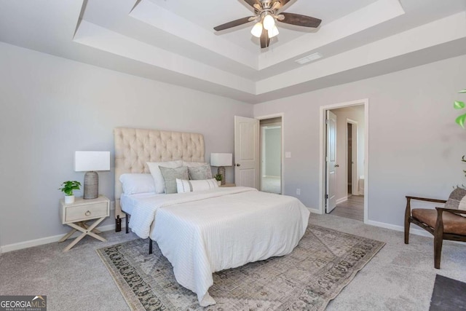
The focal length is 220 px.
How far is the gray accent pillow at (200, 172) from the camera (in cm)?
354.7
